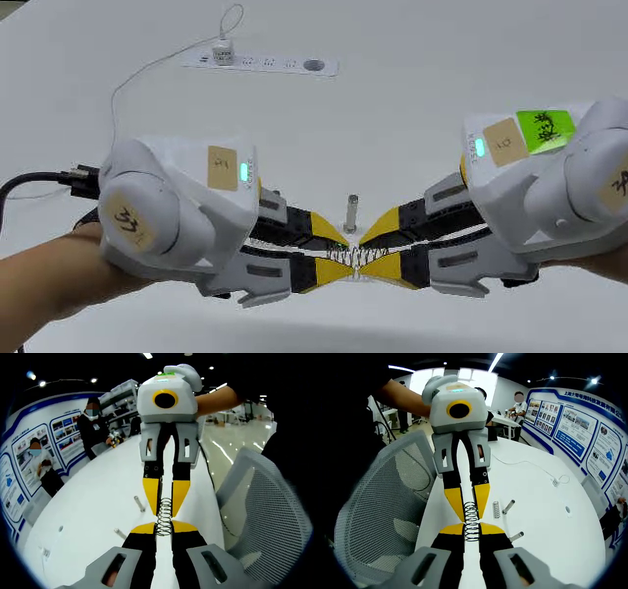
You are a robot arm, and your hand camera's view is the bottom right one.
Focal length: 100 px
**From the camera, how far is the loose spring at pixel (496, 509)? A rough figure will do.**
I'd estimate 28 centimetres.

**Calculate the distance from the surface at (388, 457) to the loose spring at pixel (496, 509). A rough figure will do.**
Straight line: 33 centimetres.

**Can you tell how far the surface at (388, 457) is from the camera? A rough figure will do.**
19 centimetres, roughly.

**I'm wondering how far the surface at (548, 411) is from the surface at (387, 482). A rough figure will do.**
They're about 369 centimetres apart.

**Please compute the straight-line distance between the surface at (499, 495) and the surface at (421, 477). A rough figure will do.**
Roughly 27 centimetres.

**Tell me how far into the scene the surface at (458, 510) sits, measured from the camera. A rough figure will do.**
I'd estimate 13 centimetres.

